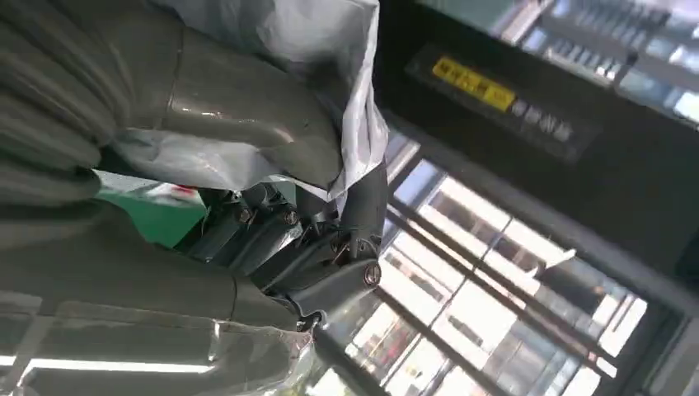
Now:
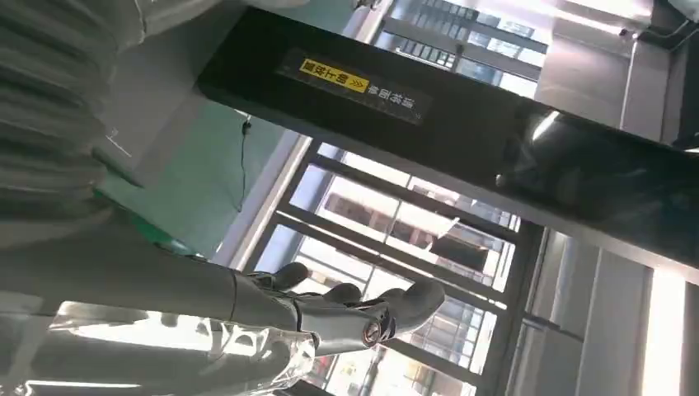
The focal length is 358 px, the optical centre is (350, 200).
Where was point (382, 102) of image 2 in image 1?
[528, 126]
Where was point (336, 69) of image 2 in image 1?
[476, 76]
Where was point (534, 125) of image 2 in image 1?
out of view
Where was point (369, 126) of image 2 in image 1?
[503, 153]
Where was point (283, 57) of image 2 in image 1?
[417, 53]
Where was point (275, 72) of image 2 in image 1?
[404, 69]
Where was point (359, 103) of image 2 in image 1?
[496, 122]
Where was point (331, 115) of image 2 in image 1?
[458, 131]
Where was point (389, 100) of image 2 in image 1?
[538, 124]
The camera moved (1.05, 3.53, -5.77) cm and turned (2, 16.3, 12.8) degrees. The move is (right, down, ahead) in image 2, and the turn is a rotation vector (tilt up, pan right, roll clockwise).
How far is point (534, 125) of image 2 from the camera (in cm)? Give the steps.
In image 1: out of view, so can't triangulate
Depth by eye ≈ 42.0 cm
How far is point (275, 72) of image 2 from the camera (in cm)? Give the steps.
In image 1: (404, 69)
Lens distortion: small
With the camera's turn undone = (404, 69) rotated by (-2, -16.3, -12.8) degrees = (273, 85)
Shift in y = 85 - 72 = 13 px
Pixels from centre = 85 - 200 = -115 px
Depth = (focal length * move down - pixels from centre * move ahead) / shift = (358 * 3.53 - (-115) * (-5.77)) / 13 = (1263.74 - 663.55) / 13 = 600.19 / 13 = 46.2 cm
